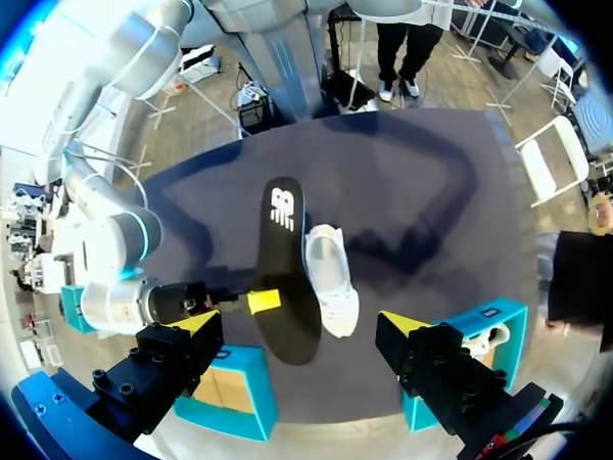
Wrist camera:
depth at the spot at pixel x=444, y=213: 0.52 m
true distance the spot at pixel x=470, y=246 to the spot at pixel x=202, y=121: 2.04 m
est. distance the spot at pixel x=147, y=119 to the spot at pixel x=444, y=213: 2.84 m
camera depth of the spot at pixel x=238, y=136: 1.49 m
